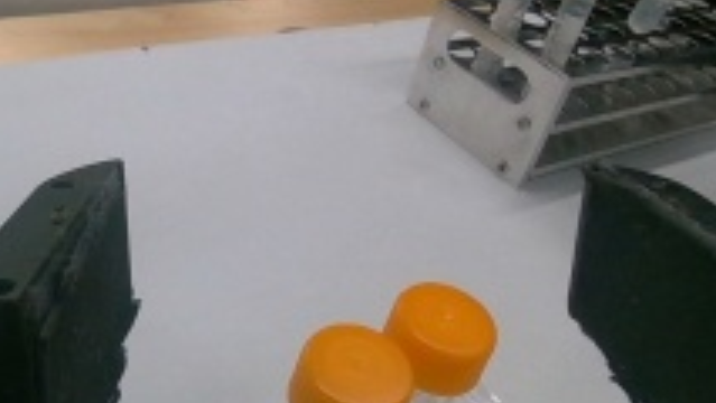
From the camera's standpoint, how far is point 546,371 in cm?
32.1

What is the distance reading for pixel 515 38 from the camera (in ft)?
1.383

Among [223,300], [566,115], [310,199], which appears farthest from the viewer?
[566,115]

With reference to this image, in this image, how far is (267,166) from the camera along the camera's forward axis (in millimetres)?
389

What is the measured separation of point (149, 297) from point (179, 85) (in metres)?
0.180

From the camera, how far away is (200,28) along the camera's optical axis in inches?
21.67

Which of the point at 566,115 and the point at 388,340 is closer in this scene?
the point at 388,340

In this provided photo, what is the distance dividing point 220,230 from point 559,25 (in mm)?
229

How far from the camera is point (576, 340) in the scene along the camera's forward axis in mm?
341

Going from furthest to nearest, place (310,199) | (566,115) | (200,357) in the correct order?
(566,115) > (310,199) > (200,357)

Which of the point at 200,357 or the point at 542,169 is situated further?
the point at 542,169

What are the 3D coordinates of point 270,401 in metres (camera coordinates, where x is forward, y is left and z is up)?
(0.269, 0.033, -0.074)

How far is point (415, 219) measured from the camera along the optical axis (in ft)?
1.258

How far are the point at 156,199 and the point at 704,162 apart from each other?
37.0cm

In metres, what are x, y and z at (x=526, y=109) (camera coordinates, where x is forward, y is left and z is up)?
(0.414, -0.091, 0.051)

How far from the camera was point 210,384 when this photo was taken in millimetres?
268

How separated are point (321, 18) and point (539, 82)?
0.269 meters

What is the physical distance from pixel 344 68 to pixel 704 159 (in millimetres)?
250

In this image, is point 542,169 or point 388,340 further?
point 542,169

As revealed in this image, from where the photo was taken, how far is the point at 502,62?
43.3 centimetres

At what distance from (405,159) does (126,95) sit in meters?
0.166

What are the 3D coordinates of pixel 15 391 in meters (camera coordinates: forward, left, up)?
(0.069, 0.034, -0.019)

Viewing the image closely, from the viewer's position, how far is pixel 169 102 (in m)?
0.416
